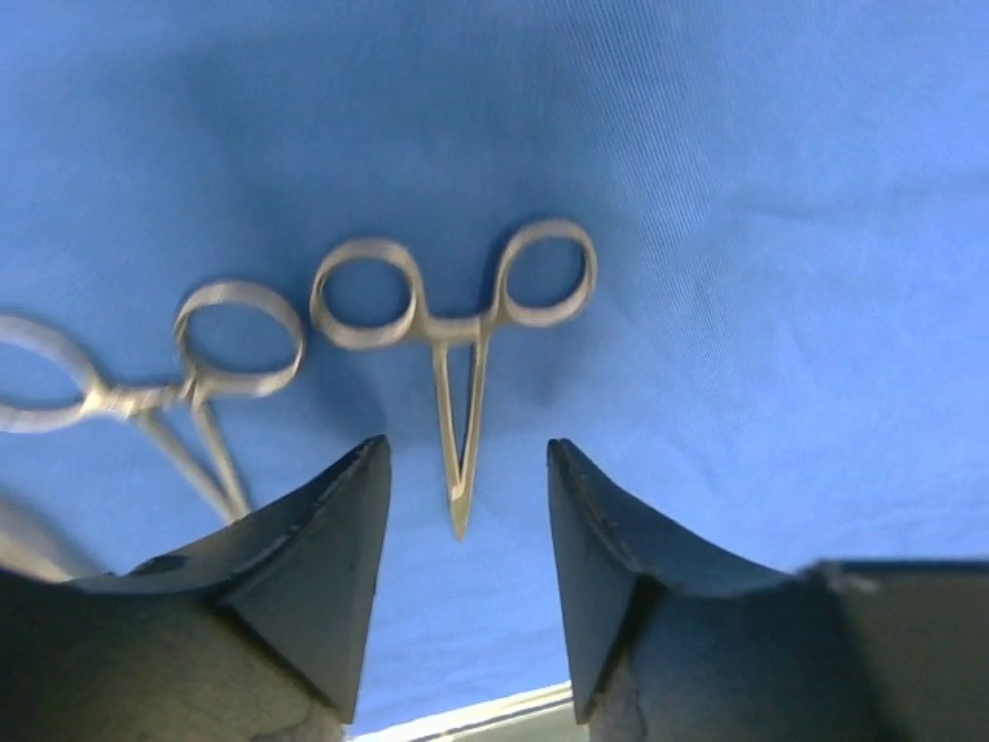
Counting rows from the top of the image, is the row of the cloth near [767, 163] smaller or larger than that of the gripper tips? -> Smaller.
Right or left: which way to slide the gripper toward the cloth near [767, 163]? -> Right.
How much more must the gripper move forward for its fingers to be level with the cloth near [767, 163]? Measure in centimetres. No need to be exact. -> 3 cm.
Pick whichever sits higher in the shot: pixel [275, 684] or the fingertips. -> The fingertips.
